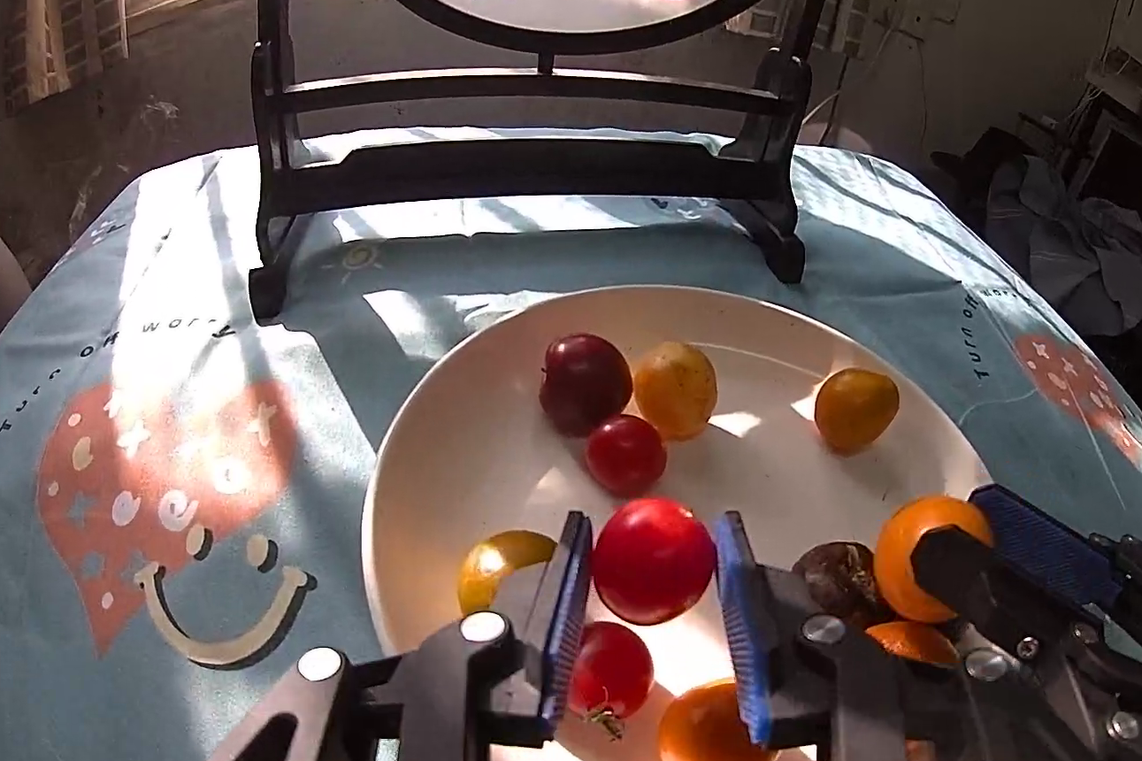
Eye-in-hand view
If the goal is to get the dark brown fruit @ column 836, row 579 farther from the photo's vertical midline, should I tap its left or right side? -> Left
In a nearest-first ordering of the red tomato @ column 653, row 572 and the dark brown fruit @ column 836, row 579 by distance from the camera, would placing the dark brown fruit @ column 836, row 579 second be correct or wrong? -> Correct
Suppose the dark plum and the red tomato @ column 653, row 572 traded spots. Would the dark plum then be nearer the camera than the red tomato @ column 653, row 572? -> Yes
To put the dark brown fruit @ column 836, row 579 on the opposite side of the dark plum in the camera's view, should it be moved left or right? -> Left
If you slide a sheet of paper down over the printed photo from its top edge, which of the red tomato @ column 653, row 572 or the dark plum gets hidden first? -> The dark plum
